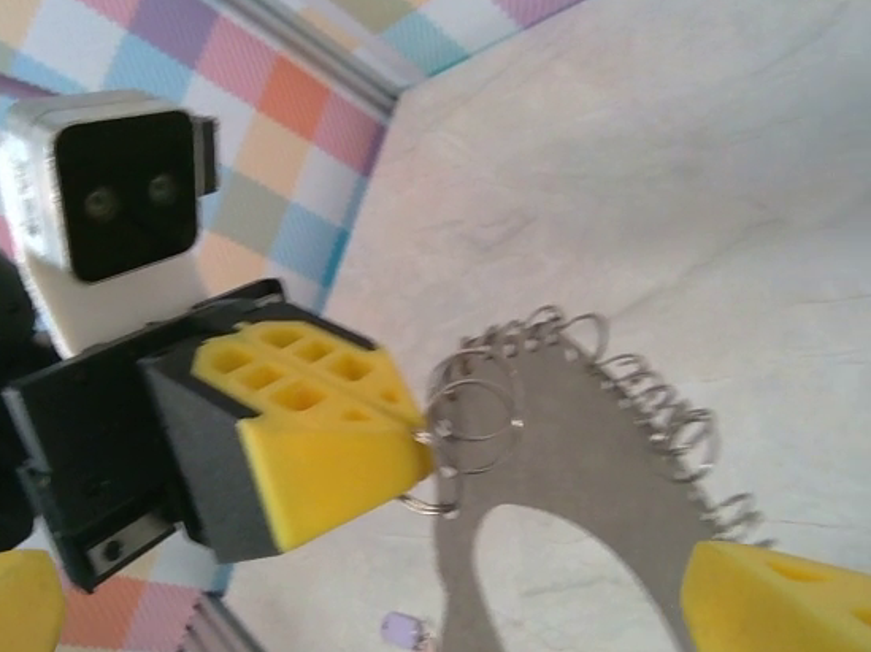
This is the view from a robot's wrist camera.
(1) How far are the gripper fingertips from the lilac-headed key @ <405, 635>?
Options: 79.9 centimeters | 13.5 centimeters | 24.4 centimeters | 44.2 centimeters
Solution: 44.2 centimeters
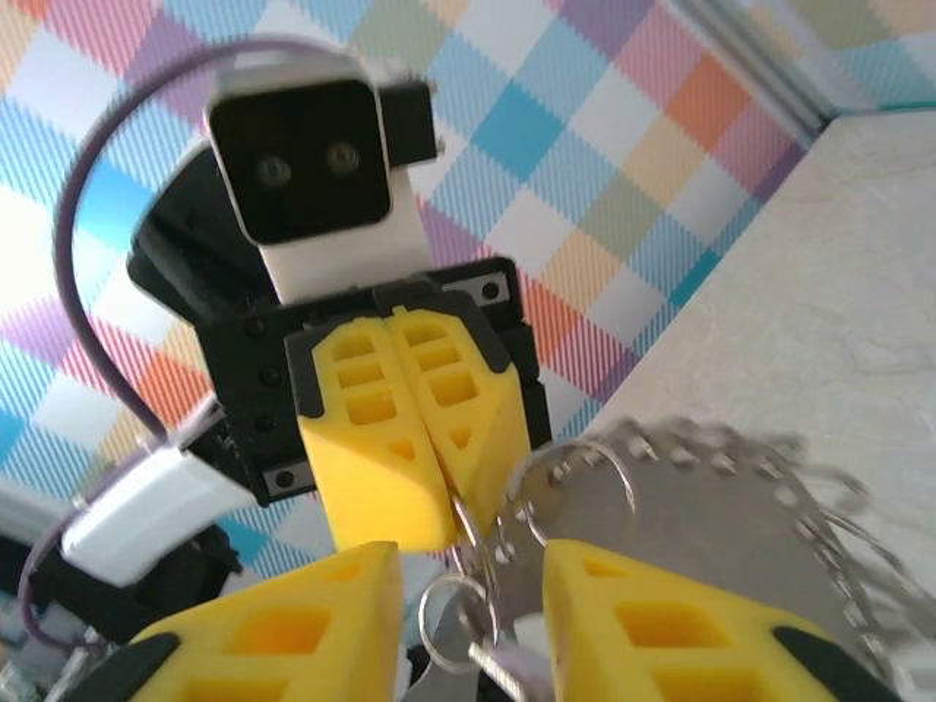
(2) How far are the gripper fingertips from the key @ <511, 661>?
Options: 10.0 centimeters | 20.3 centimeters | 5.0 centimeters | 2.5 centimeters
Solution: 2.5 centimeters
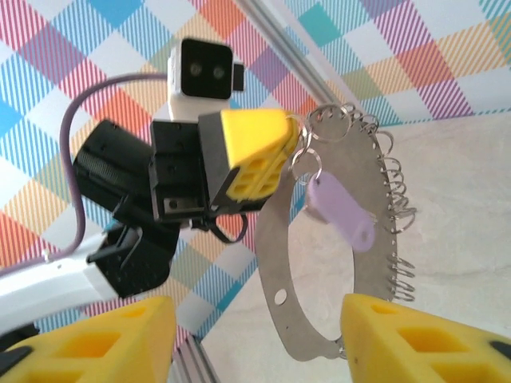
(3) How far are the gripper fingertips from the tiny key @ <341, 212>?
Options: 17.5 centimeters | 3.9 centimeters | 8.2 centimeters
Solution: 8.2 centimeters
